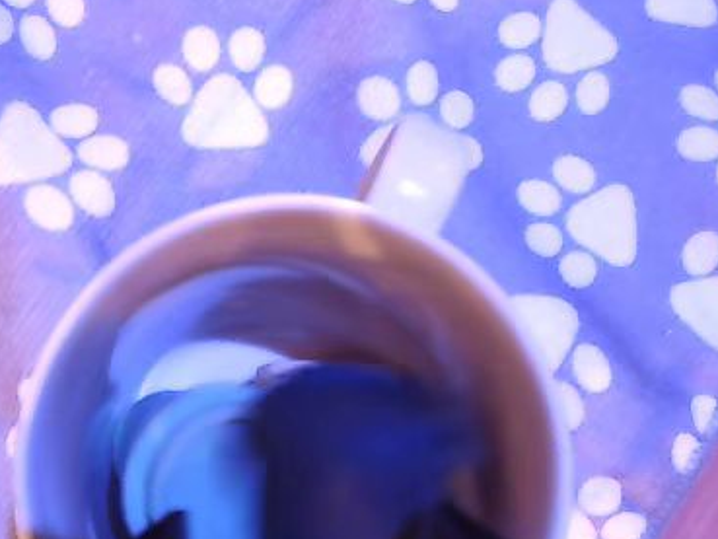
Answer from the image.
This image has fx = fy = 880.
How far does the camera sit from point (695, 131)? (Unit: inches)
9.4 inches.
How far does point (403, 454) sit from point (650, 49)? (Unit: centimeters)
14.8 centimeters.
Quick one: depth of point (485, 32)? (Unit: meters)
0.232 meters.
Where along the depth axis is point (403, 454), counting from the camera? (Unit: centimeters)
14.0 centimeters.
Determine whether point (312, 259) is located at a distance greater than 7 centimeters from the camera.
Yes.
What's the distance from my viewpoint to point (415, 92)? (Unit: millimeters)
225 millimeters.
